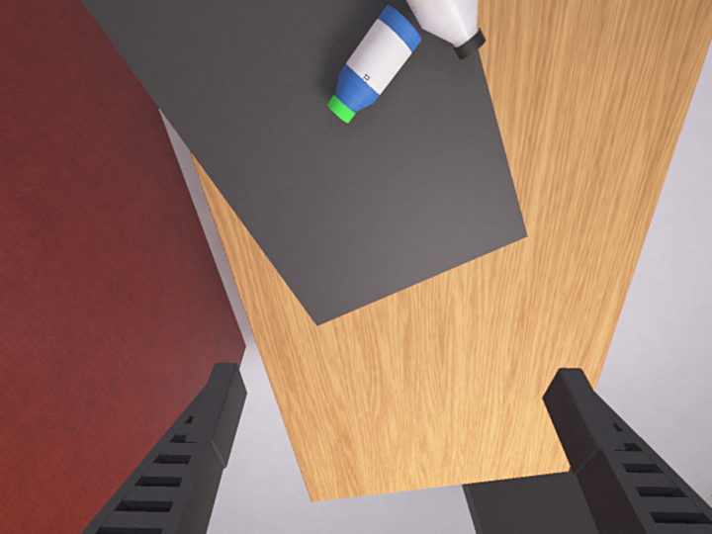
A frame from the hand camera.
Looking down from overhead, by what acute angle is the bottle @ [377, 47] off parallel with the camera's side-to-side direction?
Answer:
51 degrees
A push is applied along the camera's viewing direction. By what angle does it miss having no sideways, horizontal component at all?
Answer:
31 degrees
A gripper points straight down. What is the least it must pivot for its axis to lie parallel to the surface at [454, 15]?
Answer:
57 degrees
